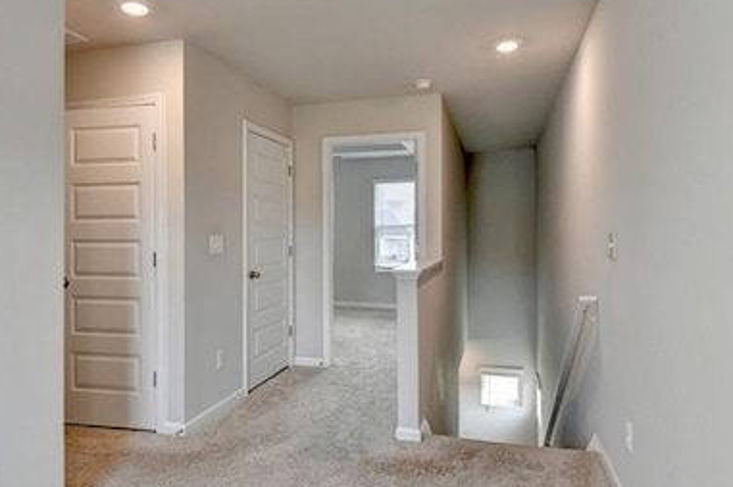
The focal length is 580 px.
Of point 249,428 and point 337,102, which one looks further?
point 337,102

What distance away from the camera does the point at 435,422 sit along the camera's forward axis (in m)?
4.18

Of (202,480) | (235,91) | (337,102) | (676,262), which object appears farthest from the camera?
(337,102)

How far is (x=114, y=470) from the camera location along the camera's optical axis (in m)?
2.72

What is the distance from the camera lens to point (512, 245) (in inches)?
315

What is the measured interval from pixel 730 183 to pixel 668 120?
531 millimetres

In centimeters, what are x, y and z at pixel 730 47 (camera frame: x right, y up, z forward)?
(81, 44, 137)

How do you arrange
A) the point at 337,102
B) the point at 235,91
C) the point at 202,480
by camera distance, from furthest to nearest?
the point at 337,102, the point at 235,91, the point at 202,480

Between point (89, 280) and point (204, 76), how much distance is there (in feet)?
4.65

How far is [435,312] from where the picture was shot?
168 inches

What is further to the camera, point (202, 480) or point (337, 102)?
point (337, 102)

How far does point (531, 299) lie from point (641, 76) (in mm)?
6115

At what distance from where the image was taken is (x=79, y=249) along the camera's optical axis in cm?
333

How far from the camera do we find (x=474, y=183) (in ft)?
26.9

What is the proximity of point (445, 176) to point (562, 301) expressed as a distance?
138cm

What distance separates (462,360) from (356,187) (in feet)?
11.1

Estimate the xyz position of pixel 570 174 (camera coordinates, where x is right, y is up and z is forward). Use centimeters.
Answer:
(142, 49, 422)

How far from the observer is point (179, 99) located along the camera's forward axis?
3197 millimetres

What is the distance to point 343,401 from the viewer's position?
12.9 feet

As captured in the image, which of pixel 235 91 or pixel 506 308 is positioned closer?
pixel 235 91

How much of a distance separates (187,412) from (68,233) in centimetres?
129

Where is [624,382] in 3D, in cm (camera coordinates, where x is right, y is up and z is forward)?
(103, -56, 247)

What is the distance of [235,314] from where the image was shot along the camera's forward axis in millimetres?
3863
